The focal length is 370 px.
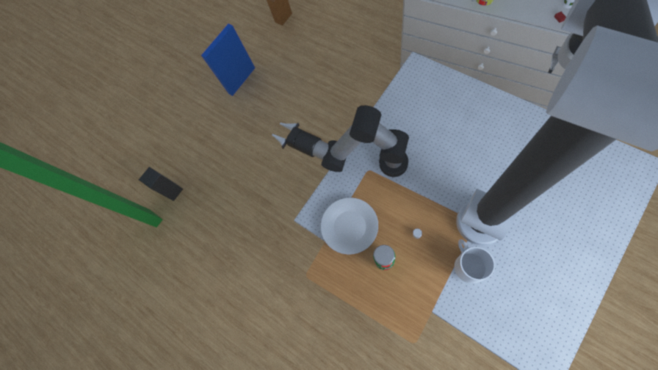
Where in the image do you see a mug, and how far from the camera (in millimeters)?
(474, 263), 1124 millimeters

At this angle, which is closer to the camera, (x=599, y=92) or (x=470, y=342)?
(x=599, y=92)

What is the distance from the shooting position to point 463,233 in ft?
3.710

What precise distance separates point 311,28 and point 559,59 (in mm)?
1944

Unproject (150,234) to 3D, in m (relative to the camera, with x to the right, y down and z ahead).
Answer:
(-1.047, 0.290, 2.172)

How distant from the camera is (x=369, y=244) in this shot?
1.173m

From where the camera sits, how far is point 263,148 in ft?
7.380

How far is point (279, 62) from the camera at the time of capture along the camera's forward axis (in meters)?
2.446

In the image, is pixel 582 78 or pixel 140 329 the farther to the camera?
pixel 140 329

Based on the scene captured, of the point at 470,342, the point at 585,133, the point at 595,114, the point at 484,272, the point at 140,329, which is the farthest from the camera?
the point at 140,329

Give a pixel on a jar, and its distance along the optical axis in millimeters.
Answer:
[384,257], 1069 millimeters

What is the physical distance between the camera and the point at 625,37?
405 millimetres

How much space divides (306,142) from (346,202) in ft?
0.780

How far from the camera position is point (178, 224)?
2166 mm

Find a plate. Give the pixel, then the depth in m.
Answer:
[349, 225], 1.221 m

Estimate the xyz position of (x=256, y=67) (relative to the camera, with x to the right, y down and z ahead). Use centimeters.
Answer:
(-48.0, -77.7, 246.0)

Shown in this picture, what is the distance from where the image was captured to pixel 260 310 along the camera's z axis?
1.932 m

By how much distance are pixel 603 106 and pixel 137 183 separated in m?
2.410

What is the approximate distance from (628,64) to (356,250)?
2.898ft

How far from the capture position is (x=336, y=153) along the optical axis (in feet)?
3.826
